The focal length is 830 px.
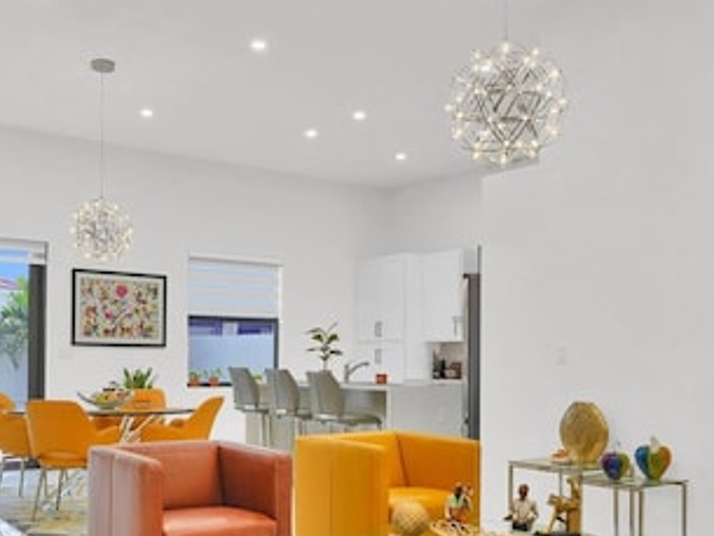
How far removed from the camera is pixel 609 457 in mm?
4391

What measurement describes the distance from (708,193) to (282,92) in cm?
378

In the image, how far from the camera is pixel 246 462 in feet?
12.5

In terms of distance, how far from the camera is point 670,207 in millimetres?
4787

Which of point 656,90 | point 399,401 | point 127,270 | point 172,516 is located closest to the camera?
point 172,516

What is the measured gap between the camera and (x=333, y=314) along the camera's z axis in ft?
34.2

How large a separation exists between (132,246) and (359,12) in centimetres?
414

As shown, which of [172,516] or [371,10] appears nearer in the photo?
[172,516]

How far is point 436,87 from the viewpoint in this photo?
23.6 ft

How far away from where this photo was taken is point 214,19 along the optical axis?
18.7 feet

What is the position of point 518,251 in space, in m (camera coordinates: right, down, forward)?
(1.06, -0.09, 5.61)

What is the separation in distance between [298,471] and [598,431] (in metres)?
1.76

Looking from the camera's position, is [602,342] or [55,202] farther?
[55,202]

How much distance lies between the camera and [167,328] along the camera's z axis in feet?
29.1

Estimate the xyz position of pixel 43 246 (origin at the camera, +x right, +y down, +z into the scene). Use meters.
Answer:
(-3.14, -0.21, 8.19)

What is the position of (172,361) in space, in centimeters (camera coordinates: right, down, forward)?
(-202, 102, 890)

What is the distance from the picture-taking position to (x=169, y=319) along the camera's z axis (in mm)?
8906

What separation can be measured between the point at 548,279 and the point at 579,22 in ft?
5.25

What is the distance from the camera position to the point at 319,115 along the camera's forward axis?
7892 millimetres

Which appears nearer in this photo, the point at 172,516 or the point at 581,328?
the point at 172,516

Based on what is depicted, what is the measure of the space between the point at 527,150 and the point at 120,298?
19.1ft

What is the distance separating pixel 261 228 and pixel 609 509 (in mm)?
5903

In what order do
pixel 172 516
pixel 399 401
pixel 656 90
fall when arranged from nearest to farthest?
pixel 172 516 < pixel 656 90 < pixel 399 401
